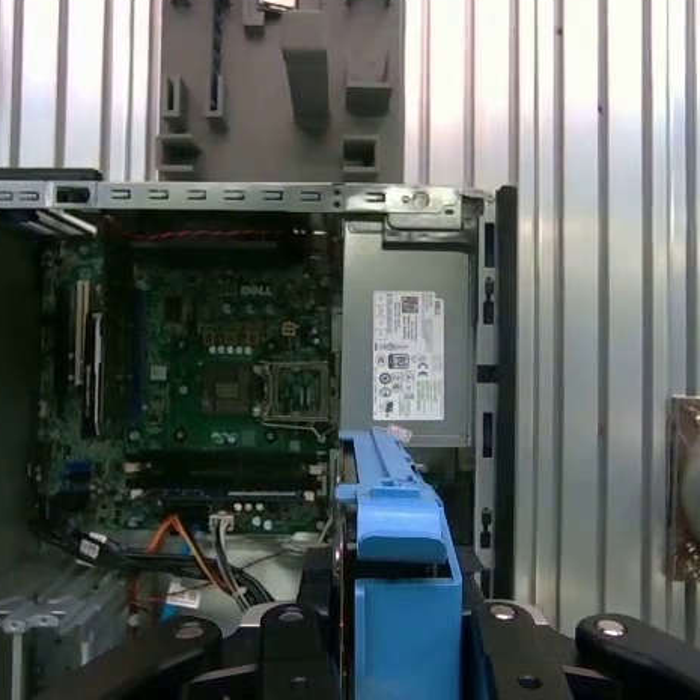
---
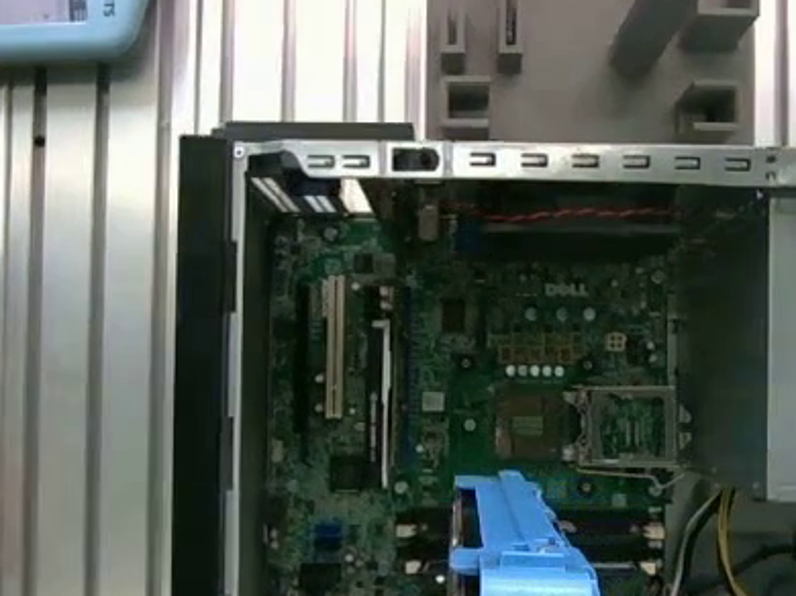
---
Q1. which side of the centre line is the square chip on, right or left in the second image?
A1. Right.

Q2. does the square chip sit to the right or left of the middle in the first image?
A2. Left.

